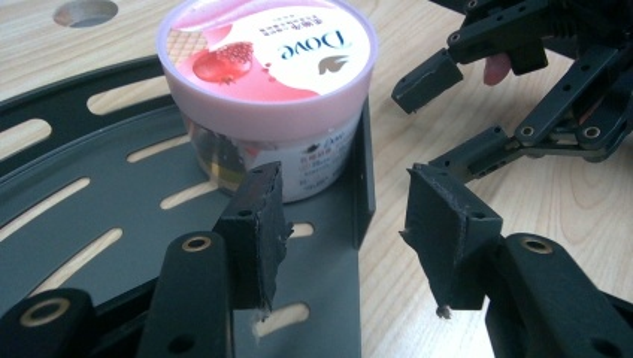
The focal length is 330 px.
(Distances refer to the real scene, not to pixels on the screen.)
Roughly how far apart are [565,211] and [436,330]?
0.369ft

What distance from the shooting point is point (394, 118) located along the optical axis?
223 millimetres

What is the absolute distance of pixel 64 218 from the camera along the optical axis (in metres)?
0.16

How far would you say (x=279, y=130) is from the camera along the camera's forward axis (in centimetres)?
12.8

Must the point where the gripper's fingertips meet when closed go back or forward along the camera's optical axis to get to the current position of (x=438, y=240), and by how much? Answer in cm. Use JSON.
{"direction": "back", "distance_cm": 3.0}

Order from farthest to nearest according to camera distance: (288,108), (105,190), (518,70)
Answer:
(518,70), (105,190), (288,108)

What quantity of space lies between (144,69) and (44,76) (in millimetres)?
101

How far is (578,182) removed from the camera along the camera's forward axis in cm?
20.1

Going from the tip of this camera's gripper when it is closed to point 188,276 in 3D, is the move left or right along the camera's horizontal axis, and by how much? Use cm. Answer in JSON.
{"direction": "left", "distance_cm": 3.3}

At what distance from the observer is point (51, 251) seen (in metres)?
0.15

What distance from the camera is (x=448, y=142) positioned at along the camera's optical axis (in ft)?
0.70

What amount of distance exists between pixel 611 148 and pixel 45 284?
0.803 ft

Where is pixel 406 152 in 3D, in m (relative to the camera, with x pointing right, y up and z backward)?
(0.057, 0.017, -0.205)

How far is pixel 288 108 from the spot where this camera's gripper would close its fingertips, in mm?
40

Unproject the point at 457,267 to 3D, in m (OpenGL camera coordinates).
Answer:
(0.033, -0.021, -0.075)

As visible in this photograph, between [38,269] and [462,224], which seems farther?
[38,269]

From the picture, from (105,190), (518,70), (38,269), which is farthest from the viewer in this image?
(518,70)

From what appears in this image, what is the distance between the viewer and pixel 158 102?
7.97 inches

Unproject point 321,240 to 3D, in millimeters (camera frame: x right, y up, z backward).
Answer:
(2, -31, -163)

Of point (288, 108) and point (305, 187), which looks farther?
point (305, 187)

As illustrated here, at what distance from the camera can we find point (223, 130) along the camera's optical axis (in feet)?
0.43

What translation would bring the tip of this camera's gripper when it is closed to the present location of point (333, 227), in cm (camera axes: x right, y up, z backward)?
(-0.1, -1.7, -5.4)

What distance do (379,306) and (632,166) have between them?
20.2 centimetres

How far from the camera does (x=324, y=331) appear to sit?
0.453 feet

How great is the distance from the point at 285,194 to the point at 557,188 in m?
0.17

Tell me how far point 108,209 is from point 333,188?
118 mm

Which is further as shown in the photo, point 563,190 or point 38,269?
point 563,190
